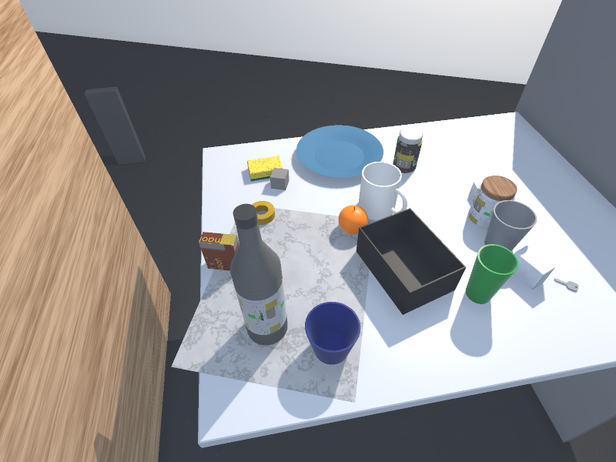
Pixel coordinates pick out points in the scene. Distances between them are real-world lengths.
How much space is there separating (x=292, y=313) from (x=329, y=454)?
706 mm

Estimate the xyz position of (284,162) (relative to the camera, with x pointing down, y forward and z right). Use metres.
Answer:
(-0.187, 1.038, -0.064)

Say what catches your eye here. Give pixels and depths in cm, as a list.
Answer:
- plate [339,151]: 106.0 cm
- jar [408,149]: 93.8 cm
- cup [512,218]: 80.8 cm
- block [279,179]: 93.7 cm

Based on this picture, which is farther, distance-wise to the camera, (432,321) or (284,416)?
(432,321)

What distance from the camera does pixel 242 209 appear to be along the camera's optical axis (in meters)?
0.490

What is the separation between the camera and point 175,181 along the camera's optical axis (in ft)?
6.754

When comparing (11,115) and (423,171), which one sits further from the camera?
(423,171)

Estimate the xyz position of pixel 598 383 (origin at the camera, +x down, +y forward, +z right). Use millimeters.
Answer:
(409, 1023, 778)

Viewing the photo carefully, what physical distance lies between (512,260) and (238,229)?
491mm

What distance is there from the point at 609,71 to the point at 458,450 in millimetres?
1109

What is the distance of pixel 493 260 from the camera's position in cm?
71.2

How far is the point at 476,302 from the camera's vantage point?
28.88 inches

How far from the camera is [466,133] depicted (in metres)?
1.114

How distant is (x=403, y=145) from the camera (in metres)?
0.937

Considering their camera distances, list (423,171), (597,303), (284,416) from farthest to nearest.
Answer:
(423,171), (597,303), (284,416)

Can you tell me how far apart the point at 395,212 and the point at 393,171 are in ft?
0.305

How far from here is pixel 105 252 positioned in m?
1.009

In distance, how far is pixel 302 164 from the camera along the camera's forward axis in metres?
0.991
